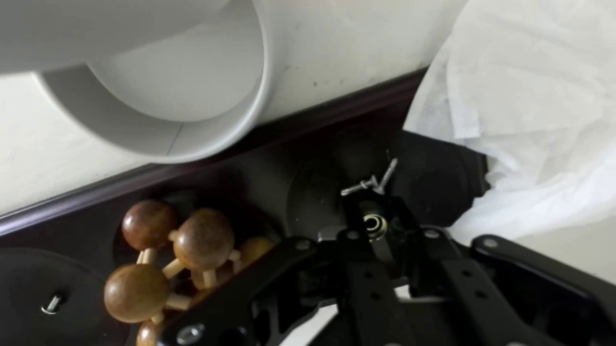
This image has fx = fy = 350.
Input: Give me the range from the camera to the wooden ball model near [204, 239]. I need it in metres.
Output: 0.139 metres or so.
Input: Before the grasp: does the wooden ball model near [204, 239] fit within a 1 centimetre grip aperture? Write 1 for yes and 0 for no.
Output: 0
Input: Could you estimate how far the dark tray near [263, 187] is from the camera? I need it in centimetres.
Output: Roughly 16.9 centimetres from the viewpoint.
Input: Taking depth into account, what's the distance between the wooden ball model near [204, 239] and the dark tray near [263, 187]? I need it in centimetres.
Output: I get 4.0 centimetres.
